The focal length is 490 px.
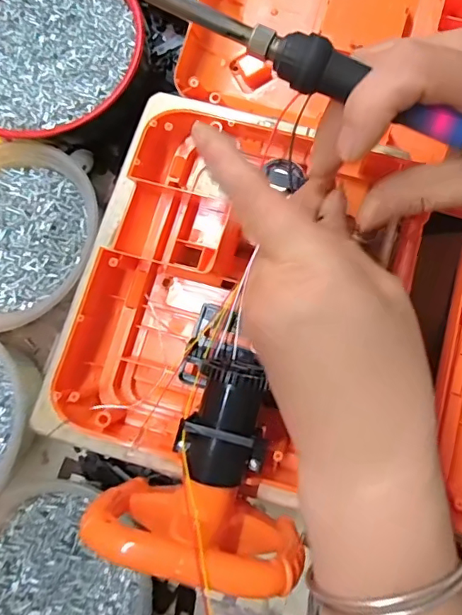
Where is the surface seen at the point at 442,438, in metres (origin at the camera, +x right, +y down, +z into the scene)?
(0.114, 0.064, 0.260)

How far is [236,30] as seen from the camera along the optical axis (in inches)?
6.54

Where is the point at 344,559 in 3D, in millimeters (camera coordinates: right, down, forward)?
(45, 85, 196)

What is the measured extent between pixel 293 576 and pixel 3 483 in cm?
17.3

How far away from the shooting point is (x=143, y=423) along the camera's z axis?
0.972 ft

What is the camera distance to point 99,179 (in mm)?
361

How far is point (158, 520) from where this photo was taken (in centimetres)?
26.7

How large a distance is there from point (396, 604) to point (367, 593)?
1.0 centimetres

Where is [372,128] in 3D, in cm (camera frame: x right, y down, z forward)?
(5.0, -6.3, 15.2)

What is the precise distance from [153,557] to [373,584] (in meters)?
0.09

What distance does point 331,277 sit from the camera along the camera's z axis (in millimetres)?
170

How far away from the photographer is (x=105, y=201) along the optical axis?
0.36m

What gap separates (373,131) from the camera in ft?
0.50

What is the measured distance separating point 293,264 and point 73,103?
217mm

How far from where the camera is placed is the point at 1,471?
0.32 metres

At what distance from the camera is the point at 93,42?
12.32 inches

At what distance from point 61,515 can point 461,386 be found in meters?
0.24
